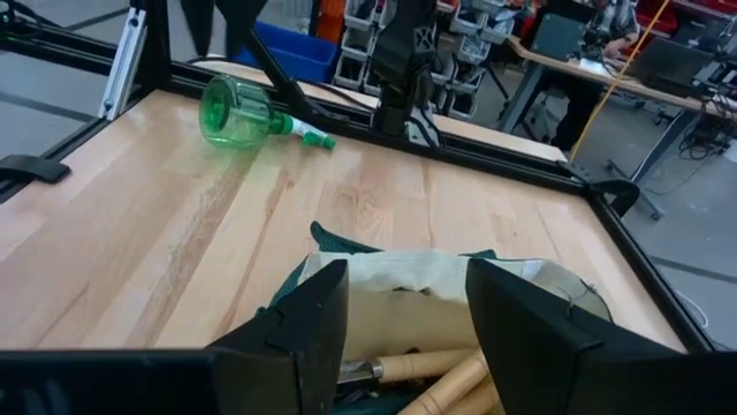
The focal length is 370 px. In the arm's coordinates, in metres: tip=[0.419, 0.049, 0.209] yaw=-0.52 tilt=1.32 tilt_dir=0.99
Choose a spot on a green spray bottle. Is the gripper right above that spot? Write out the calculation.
Green spray bottle: at (235, 113)
Going straight down, the gripper lands: below the image
Offset right in the image ≈ -0.149 m
Offset up in the image ≈ 0.345 m
Image right, in the arm's axes = (cos(yaw), sin(yaw)) = (cos(-0.52), sin(-0.52)) = (0.868, -0.497)
Image up, in the arm's axes = (-sin(yaw), cos(yaw)) = (0.497, 0.868)
Move = offset right × image right + offset up × image up = -0.149 × (0.868, -0.497) + 0.345 × (0.497, 0.868) = (0.042, 0.374) m
New position = tip + move = (0.419, 0.049) + (0.042, 0.374) = (0.461, 0.423) m
Length of the move = √(0.042² + 0.374²) = 0.376 m
Lined up (within 0.02 m)? 0.376 ≥ 0.02, so no
